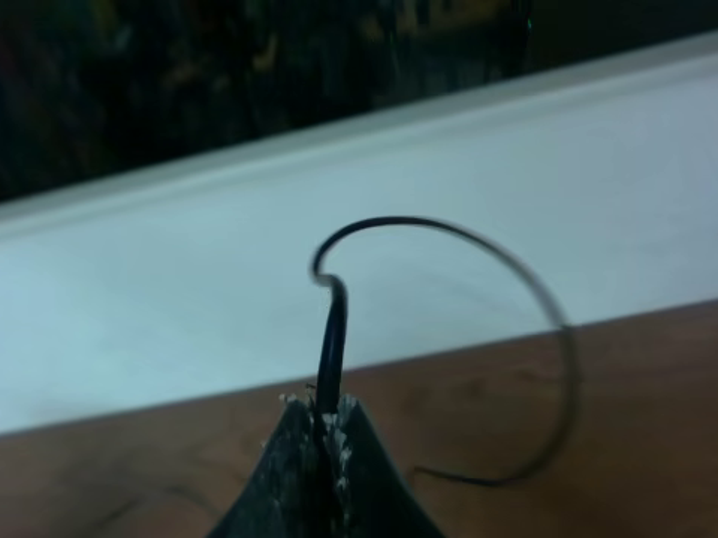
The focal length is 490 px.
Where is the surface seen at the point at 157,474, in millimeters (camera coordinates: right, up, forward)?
(-292, -299, 679)

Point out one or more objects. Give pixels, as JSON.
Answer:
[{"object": "black cable", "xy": [334, 323]}]

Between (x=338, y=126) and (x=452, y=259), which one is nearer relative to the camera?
(x=338, y=126)

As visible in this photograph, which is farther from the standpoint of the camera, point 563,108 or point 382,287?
point 382,287

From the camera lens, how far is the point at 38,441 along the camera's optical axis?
75.8 centimetres

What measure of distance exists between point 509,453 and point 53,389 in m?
0.693

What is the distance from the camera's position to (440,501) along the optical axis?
1.968 ft

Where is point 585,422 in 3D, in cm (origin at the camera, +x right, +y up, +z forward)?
(29.2, -19.9, 65.6)

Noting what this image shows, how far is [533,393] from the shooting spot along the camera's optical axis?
2.302 feet

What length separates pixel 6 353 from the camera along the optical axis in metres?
0.687

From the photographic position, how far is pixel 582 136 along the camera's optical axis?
0.586 m

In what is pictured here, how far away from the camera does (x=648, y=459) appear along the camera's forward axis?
0.607m

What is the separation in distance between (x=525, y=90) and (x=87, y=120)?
1.760 feet

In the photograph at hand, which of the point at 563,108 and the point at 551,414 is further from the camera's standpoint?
the point at 551,414

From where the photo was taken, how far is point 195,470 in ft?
2.222

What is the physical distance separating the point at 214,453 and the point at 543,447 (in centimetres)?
45.1

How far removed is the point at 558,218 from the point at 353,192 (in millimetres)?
271

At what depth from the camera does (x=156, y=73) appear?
57.2 centimetres
